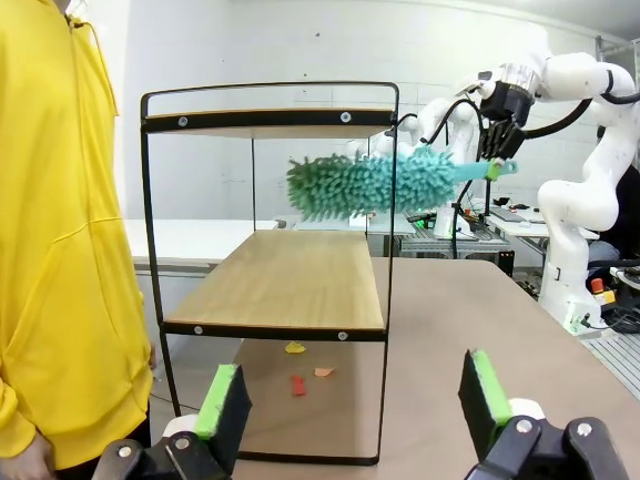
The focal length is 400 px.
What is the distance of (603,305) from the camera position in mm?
941

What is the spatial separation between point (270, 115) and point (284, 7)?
362.4 centimetres

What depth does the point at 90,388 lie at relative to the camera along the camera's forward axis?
45.8 cm

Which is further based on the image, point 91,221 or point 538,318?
point 538,318

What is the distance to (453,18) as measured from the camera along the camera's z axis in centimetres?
324.8

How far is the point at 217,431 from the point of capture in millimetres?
107

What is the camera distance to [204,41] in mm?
2745

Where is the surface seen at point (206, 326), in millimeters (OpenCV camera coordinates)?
(-101, 76, 340)

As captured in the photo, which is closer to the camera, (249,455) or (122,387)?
(249,455)

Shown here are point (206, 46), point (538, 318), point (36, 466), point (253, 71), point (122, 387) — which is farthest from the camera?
point (253, 71)

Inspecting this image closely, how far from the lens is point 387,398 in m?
0.483

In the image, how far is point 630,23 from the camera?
2.588 meters

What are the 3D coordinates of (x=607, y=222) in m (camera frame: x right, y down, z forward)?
(0.682, -0.051, 0.783)

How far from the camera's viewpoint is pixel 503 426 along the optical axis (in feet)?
0.328

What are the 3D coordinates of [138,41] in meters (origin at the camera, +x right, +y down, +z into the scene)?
(-0.944, -1.039, 1.762)

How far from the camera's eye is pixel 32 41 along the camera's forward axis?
33.6cm

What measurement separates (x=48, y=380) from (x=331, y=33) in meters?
3.587

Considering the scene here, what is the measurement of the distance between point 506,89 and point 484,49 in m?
3.328

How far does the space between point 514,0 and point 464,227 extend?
2.472 meters

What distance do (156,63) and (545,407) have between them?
234.7 cm

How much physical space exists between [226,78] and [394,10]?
65.14 inches

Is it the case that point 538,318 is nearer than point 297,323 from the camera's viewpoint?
No

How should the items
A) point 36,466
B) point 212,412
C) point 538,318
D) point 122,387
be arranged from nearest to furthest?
point 212,412
point 36,466
point 122,387
point 538,318
